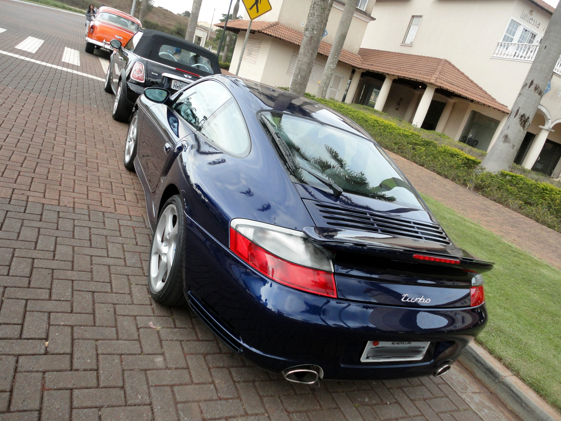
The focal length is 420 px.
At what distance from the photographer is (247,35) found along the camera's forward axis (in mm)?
9658

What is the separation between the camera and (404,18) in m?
30.9

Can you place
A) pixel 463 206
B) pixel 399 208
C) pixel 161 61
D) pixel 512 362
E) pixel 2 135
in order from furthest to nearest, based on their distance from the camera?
pixel 463 206 > pixel 161 61 > pixel 2 135 > pixel 512 362 > pixel 399 208

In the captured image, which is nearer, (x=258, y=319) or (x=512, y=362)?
(x=258, y=319)

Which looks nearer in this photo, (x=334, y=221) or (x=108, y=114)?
(x=334, y=221)

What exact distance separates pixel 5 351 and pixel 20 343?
9 cm

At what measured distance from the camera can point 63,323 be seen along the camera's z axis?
2.53 meters

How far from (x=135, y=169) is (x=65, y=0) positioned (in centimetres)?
7858

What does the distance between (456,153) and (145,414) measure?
12.2 metres

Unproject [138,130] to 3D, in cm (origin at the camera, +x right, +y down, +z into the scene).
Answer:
(-156, -88, 469)

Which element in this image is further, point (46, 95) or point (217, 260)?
point (46, 95)

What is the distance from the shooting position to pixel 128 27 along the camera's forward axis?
17.6 metres

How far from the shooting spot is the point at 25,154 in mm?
4855

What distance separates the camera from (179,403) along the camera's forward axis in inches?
87.6

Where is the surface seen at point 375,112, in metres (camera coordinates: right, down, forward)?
(4.98, -5.12, 22.16)

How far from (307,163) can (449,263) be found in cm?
109

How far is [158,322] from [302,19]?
85.6ft

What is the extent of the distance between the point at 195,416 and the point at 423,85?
26029 millimetres

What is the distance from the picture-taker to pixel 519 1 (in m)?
23.0

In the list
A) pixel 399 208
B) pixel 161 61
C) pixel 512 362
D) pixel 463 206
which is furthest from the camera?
pixel 463 206

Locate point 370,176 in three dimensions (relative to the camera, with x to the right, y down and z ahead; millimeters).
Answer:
(663, -248, 3100)

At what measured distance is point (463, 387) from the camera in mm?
3172

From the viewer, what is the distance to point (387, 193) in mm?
3012
